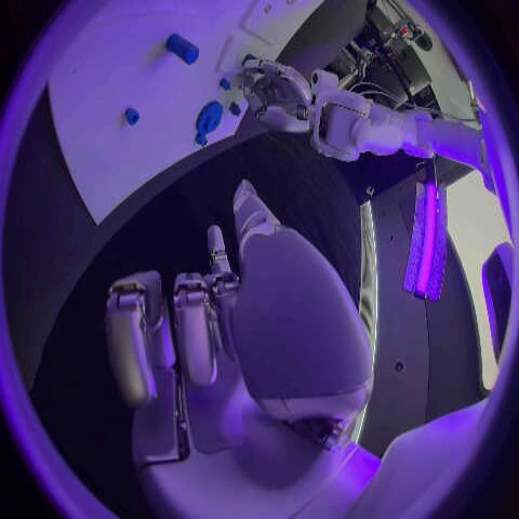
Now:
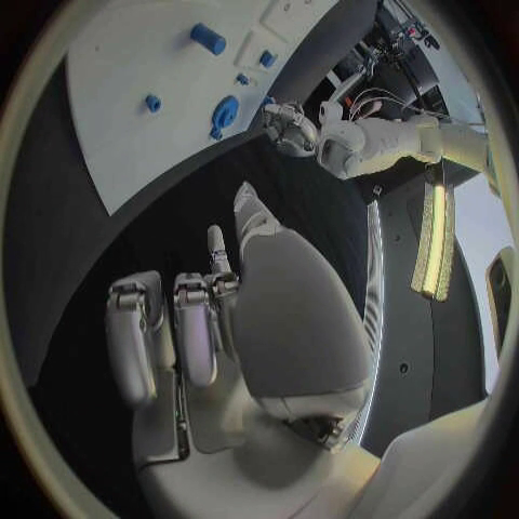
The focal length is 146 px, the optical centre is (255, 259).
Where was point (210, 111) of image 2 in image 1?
[193, 118]
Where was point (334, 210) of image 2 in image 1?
[327, 212]
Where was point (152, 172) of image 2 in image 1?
[137, 180]
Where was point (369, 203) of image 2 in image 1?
[362, 204]
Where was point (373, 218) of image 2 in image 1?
[366, 220]
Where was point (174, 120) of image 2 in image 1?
[156, 129]
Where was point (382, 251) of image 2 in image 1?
[375, 252]
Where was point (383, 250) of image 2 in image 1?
[376, 250]
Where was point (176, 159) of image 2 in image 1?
[161, 166]
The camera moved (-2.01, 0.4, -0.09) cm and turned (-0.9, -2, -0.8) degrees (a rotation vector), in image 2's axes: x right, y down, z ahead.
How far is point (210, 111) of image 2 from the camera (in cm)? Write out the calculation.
Match in image 1: (193, 118)
Lens distortion: too large to triangulate
Depth by eye: about 19.6 cm
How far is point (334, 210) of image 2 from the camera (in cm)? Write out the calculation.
Match in image 1: (327, 212)
Lens distortion: too large to triangulate
Depth by eye: about 135.4 cm
